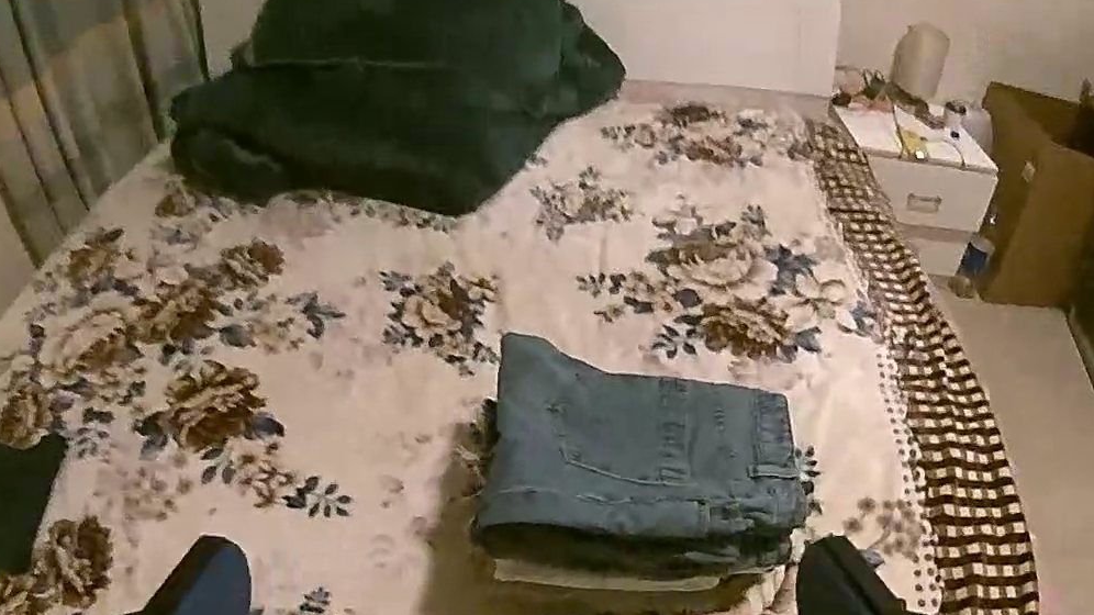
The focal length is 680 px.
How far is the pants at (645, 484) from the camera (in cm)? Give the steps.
Real size ≈ 21.4 cm
Edges: (629, 591), (662, 377)
Size in the image = √((662 - 629)² + (591 - 377)²) = 217 px
Depth = focal length × real size / size in the image = 680 × 21.4 / 217 = 67.1 cm
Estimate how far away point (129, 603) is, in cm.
65.7
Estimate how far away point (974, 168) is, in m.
1.448
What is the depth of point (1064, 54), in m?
1.480
